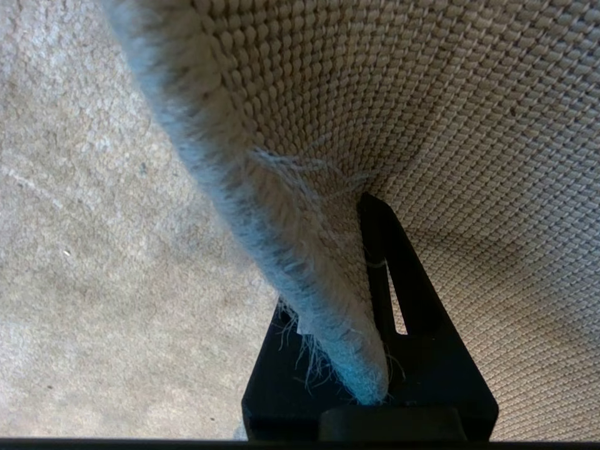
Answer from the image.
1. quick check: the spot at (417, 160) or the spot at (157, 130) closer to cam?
The nearer one is the spot at (417, 160).
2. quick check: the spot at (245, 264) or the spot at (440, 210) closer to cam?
The nearer one is the spot at (440, 210).
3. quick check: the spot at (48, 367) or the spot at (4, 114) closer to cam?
The nearer one is the spot at (4, 114).
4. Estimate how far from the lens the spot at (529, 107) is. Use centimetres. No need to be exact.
The camera is 11 cm from the spot at (529, 107).
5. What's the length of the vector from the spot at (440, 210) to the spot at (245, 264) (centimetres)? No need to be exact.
It's about 11 cm.
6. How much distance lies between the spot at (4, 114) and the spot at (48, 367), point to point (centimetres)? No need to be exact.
Best guess: 21 cm.
